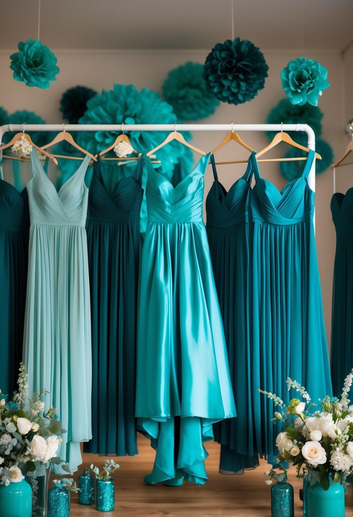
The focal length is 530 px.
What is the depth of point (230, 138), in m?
2.664
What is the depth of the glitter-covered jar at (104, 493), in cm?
226.2
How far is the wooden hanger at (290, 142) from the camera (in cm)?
267.6
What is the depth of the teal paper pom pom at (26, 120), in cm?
351.6
